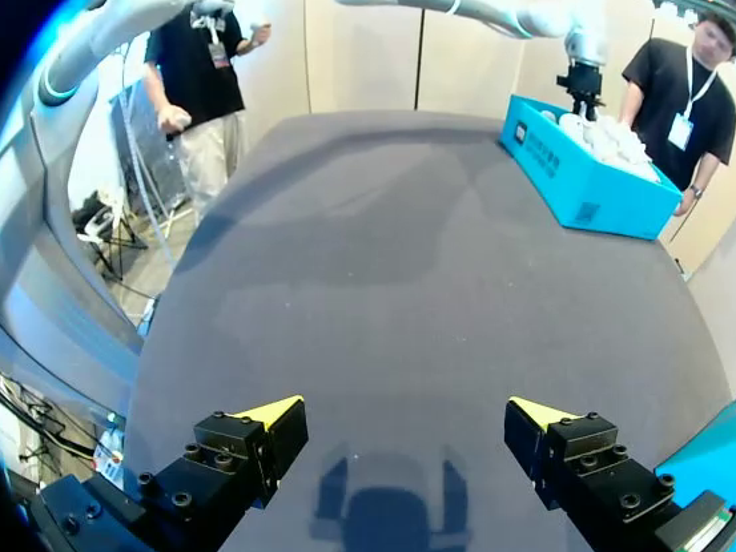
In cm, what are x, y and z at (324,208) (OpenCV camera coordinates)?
(-7.1, -10.8, 43.6)

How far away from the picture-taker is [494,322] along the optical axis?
28.4cm

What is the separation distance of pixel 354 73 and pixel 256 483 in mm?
1896

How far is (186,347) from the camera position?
288 millimetres

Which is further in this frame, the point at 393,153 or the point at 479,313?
the point at 393,153

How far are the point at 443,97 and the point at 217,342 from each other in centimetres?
168.0

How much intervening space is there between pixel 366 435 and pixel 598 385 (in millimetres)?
261

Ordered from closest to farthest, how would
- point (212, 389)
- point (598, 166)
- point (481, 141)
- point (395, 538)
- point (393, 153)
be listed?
point (395, 538), point (212, 389), point (598, 166), point (393, 153), point (481, 141)

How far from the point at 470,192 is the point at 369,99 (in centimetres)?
144.8

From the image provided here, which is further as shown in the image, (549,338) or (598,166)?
(598,166)

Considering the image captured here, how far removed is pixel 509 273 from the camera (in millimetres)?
329

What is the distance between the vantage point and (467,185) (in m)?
0.47

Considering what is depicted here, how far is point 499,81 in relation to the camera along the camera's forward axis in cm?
126.6

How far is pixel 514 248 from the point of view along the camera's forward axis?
0.36 meters

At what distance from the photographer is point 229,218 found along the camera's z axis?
1.464 feet

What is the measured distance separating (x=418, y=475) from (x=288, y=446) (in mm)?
161

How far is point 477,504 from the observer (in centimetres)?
16.6

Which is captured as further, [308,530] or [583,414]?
[583,414]

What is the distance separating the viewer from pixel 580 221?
37.3 cm

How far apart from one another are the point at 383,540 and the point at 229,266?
14.83 inches

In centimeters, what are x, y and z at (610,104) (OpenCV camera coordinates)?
(155.6, -125.4, 108.6)

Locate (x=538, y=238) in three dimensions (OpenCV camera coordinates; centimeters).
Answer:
(25.9, -6.3, 37.2)

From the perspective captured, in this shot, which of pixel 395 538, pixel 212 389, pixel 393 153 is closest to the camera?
pixel 395 538
